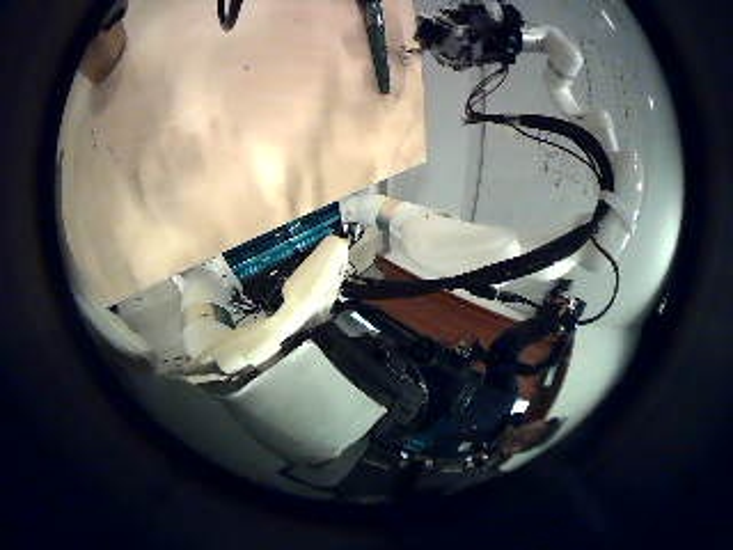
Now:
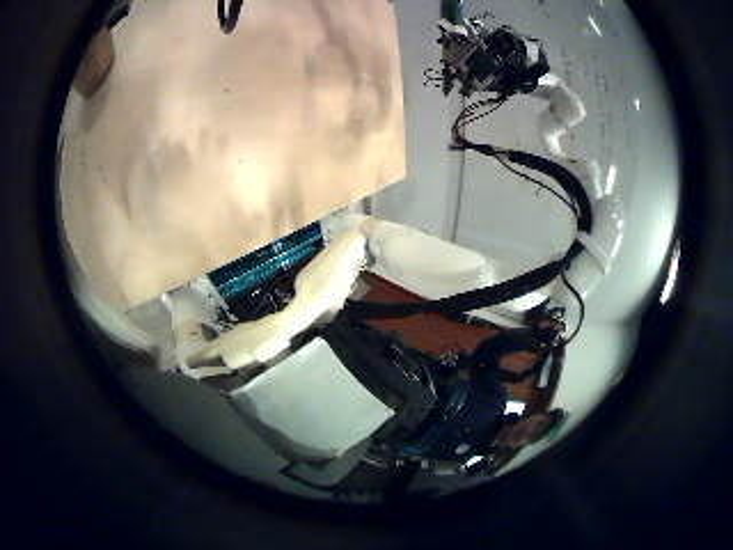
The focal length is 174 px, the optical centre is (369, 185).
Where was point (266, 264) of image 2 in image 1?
[282, 246]
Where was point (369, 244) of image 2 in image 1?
[389, 225]
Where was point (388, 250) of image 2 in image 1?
[407, 230]
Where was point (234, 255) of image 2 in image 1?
[248, 237]
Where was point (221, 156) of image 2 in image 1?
[235, 137]
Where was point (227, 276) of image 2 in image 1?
[242, 256]
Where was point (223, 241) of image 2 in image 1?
[238, 223]
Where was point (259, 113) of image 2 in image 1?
[274, 92]
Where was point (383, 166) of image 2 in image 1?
[403, 148]
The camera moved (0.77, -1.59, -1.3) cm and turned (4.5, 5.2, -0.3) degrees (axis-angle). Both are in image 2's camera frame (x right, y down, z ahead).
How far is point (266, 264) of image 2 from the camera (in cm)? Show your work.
Match in image 1: (282, 246)
Lens distortion: too large to triangulate
Estimated depth ≈ 37.9 cm
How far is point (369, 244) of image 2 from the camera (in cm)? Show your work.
Match in image 1: (389, 225)
Lens distortion: small
Without the rotation = (389, 225) rotated by (-4.5, -5.2, 0.3) degrees = (373, 239)
Parallax in y = 239 - 244 = -5 px, too small to triangulate
Estimated depth ≈ 41.2 cm
